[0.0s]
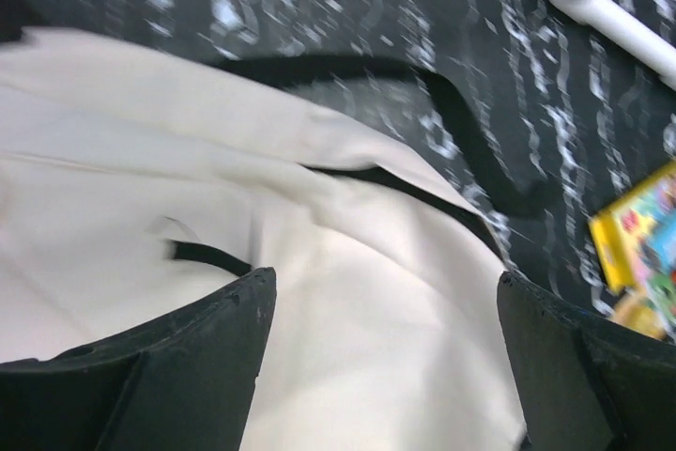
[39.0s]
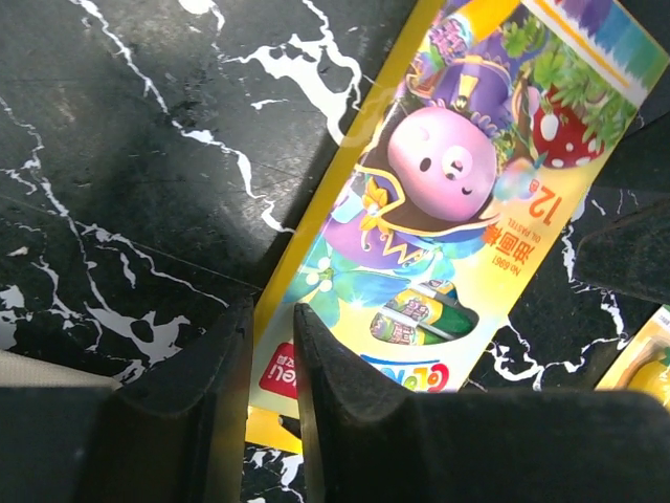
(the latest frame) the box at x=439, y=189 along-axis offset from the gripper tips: 29 mm
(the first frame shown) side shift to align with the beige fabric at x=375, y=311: left: 8 mm
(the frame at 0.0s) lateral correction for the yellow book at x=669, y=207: right
